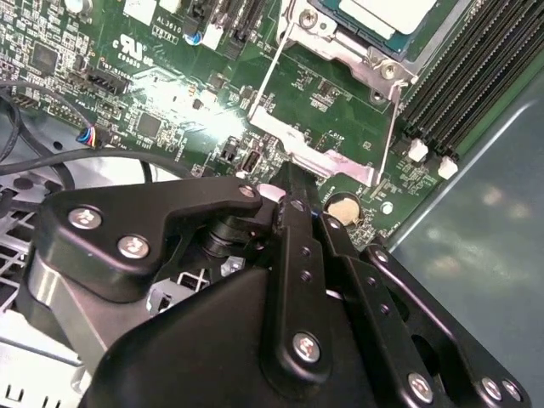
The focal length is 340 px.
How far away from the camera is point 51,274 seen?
67 millimetres

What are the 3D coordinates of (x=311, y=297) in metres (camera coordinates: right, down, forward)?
(0.009, 0.022, 0.076)

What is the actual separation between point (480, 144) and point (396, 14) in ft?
0.284

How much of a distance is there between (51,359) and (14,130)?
0.402 ft

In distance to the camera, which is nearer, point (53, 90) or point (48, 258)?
point (48, 258)

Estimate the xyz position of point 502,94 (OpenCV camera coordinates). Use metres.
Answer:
(0.120, -0.056, 0.172)

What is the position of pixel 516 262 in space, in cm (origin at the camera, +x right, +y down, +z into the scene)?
(12.0, 2.9, 16.3)

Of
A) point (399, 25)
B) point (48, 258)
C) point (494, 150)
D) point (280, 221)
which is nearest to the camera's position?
point (48, 258)

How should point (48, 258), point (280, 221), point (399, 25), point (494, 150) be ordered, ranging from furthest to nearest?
point (494, 150) → point (399, 25) → point (280, 221) → point (48, 258)

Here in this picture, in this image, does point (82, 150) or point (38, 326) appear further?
point (82, 150)

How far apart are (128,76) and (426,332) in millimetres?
177

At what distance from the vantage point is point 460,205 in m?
0.183

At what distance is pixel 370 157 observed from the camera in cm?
19.5

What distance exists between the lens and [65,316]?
6.7cm

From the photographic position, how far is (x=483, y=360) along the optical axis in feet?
0.290

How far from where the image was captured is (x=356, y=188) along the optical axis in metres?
0.205

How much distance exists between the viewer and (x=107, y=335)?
0.061 metres

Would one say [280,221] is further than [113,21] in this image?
No

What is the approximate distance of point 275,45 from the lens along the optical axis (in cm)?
16.6

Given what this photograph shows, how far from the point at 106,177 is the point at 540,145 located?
0.242 m

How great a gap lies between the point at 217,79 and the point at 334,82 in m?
0.061

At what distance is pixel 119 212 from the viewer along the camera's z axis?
0.076m

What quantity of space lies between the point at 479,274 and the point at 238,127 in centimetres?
14.9
